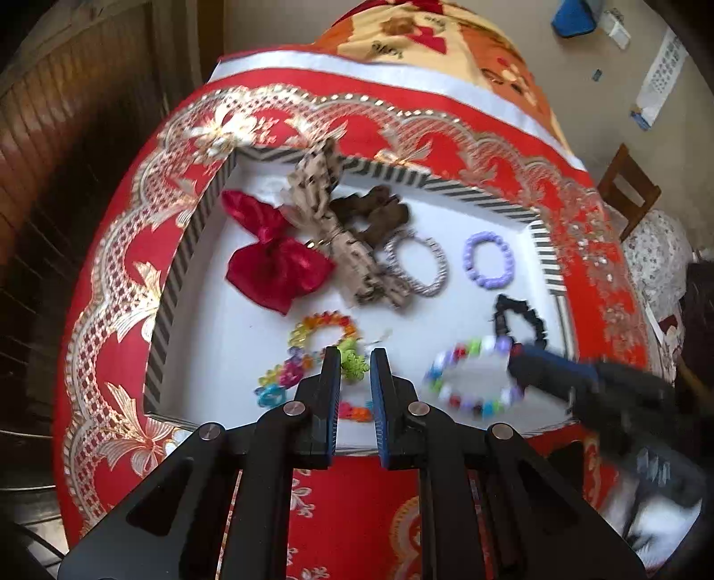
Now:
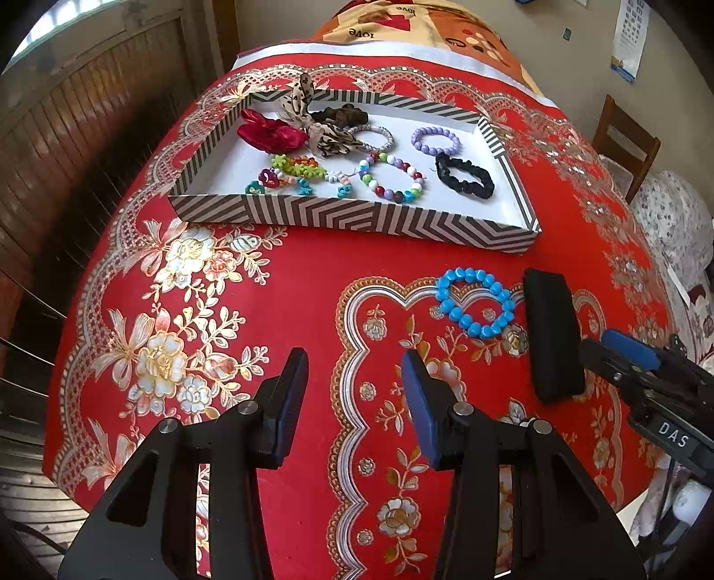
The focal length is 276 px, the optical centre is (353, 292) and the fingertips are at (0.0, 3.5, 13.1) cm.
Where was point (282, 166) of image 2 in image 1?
[303, 344]
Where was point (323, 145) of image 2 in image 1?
[361, 294]
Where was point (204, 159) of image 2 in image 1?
[179, 288]
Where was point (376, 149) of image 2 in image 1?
[429, 290]
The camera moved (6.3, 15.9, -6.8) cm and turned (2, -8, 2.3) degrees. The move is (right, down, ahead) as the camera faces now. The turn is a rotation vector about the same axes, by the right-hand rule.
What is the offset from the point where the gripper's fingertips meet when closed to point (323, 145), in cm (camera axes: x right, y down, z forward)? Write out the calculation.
In image 1: (361, 294)
Lens distortion: too large to triangulate
Depth by eye ≈ 25.7 cm
Right of the camera ≈ -3.1 cm
Down from the camera ≈ -15.3 cm
From the fingertips = (right, down, depth) − fingertips = (-3.1, -15.3, 25.7) − (0.0, 3.5, 13.1) = (-3.1, -18.8, 12.6) cm
Between the fingers? no
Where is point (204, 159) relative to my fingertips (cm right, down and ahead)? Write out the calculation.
In image 1: (179, 288)
Lens distortion: too large to triangulate
Depth by eye ≈ 23.6 cm
Right of the camera ≈ -15.8 cm
Down from the camera ≈ -14.1 cm
From the fingertips = (right, down, depth) − fingertips = (-15.8, -14.1, 23.6) − (0.0, 3.5, 13.1) = (-15.8, -17.6, 10.5) cm
Between the fingers? no
